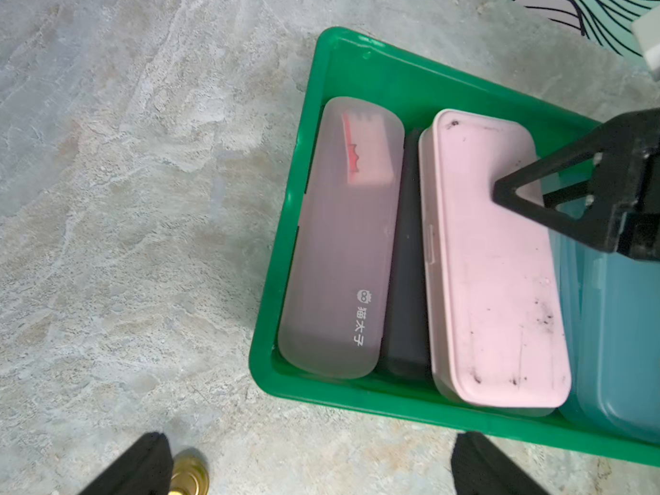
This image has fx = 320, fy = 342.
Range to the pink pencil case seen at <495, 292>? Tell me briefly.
Close to 9.0 inches.
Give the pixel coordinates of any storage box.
<355, 401>
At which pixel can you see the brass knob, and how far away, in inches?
<184, 490>, 6.4 inches
